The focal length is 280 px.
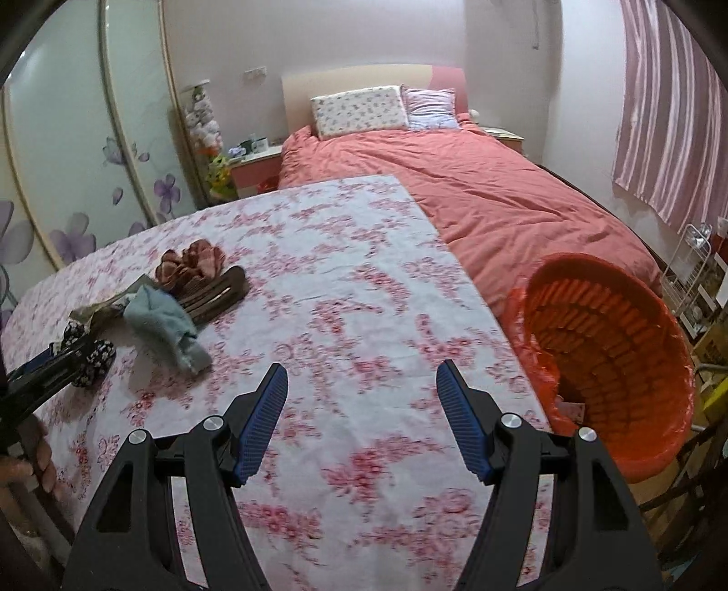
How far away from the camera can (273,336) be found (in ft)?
0.715

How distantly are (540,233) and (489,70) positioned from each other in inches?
82.90

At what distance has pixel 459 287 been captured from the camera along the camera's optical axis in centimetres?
24.3

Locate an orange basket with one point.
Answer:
(614, 355)

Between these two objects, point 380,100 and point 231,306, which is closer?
point 231,306

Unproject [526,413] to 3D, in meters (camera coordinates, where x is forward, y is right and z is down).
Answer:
(0.152, 0.107, 0.077)

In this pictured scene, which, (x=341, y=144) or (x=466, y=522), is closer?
(x=466, y=522)

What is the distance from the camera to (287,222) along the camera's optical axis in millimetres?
352

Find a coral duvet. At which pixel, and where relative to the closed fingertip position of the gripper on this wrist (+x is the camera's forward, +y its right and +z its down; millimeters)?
(478,182), offset (925, 480, -520)

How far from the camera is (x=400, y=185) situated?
1.370 ft

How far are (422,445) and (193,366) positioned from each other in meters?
0.175

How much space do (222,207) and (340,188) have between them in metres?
0.208

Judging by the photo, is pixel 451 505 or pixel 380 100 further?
pixel 380 100

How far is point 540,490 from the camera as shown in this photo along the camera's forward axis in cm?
11.2

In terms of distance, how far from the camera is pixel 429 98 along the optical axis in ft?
5.662

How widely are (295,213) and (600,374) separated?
1.732 feet

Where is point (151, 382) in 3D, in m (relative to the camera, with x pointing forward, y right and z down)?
(0.186, -0.188, 0.076)

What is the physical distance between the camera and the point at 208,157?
1707 mm

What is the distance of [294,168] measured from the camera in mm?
1303
